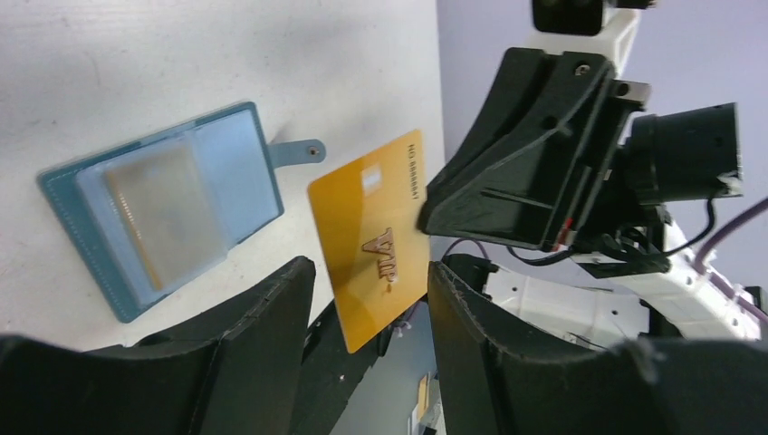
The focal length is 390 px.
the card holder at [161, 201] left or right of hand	left
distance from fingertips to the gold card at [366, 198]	26 millimetres
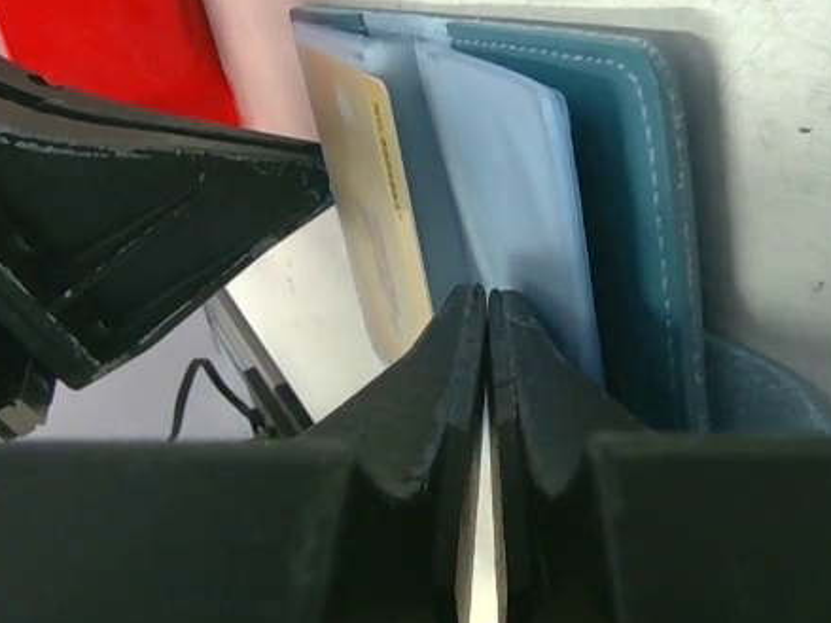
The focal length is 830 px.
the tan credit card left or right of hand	left
